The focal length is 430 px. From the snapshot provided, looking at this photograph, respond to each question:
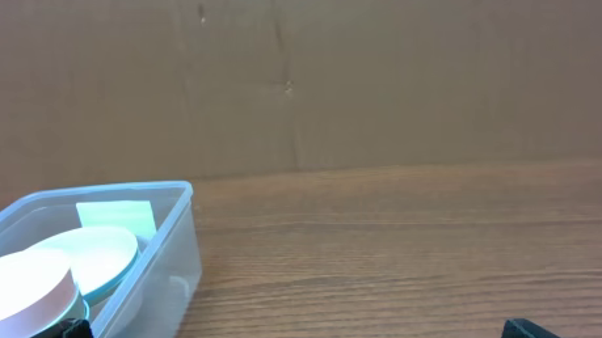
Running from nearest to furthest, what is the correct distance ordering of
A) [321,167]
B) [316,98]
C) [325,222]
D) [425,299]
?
[425,299]
[325,222]
[316,98]
[321,167]

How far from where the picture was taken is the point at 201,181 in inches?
25.89

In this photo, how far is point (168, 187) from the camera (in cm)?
40.2

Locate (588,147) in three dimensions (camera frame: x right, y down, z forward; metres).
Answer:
(0.383, -0.029, 0.575)

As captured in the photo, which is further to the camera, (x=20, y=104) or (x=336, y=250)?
(x=20, y=104)

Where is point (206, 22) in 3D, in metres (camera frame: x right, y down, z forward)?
(-0.126, -0.194, 0.572)

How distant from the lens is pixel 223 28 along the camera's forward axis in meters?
0.571

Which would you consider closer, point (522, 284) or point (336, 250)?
point (522, 284)

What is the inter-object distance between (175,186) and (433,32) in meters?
0.369

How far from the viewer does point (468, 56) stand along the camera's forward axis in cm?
54.9

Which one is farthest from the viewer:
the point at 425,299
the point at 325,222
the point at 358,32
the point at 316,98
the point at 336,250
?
the point at 316,98

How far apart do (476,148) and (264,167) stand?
30.4 cm

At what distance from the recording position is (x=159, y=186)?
1.333 feet

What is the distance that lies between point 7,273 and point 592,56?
637mm

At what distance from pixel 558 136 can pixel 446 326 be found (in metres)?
0.372

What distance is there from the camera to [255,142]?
2.071 ft

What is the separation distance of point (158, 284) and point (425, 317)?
215mm

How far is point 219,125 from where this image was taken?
24.71 inches

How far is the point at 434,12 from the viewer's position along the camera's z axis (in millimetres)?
533

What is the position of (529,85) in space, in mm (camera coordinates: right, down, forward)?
(291, -106, 554)

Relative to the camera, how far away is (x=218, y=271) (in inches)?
17.16

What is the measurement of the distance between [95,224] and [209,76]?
26.7 centimetres

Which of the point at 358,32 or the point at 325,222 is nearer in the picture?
the point at 325,222
